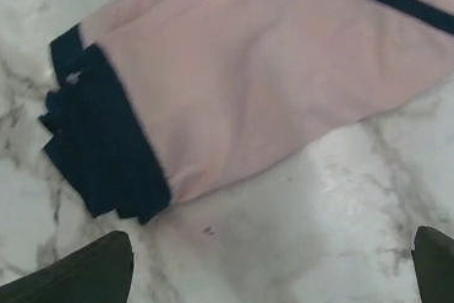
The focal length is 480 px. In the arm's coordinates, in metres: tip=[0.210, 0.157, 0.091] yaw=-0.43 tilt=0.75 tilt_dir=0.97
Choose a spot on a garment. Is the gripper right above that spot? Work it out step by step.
Garment: pixel (313, 25)
Where the gripper would land: (252, 196)
Offset right in the picture ≈ 0.027 m
Offset up in the picture ≈ 0.075 m
Picture right, in the arm's axes = (cos(yaw), sin(yaw)) = (cos(-0.43), sin(-0.43)) = (0.909, -0.417)
Picture up, in the arm's axes = (-sin(yaw), cos(yaw)) = (0.417, 0.909)
Move = offset right · picture right + offset up · picture up = 0.027 · (0.909, -0.417) + 0.075 · (0.417, 0.909) = (0.056, 0.057) m
Goal = tip + move = (0.210, 0.157) + (0.056, 0.057) = (0.266, 0.214) m
Distance to move = √(0.056² + 0.057²) = 0.080 m
Lined up (within 0.02 m)? 0.080 ≥ 0.02, so no
